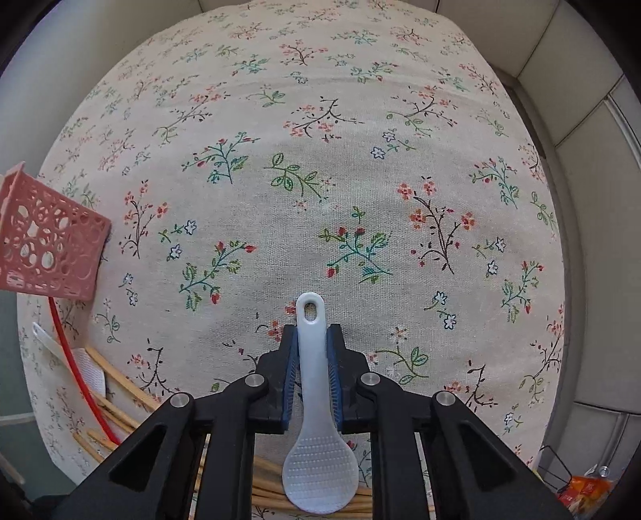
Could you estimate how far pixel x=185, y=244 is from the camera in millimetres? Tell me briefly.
From the lens, pixel x=185, y=244 is about 139 mm away.

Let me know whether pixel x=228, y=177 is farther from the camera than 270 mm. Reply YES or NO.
NO

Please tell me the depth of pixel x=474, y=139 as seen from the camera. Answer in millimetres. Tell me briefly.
Measured from the camera, pixel x=474, y=139 is 143 mm away.

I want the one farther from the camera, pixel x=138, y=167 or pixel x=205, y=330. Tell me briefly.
Of pixel x=138, y=167 and pixel x=205, y=330, the one sitting further away is pixel x=138, y=167.

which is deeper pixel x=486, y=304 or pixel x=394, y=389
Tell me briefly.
In this photo, of pixel x=486, y=304 and pixel x=394, y=389, the more distant one is pixel x=486, y=304.

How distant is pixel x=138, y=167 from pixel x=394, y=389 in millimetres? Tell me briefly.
A straight line from pixel x=394, y=389 to pixel x=138, y=167 would be 229 mm long.

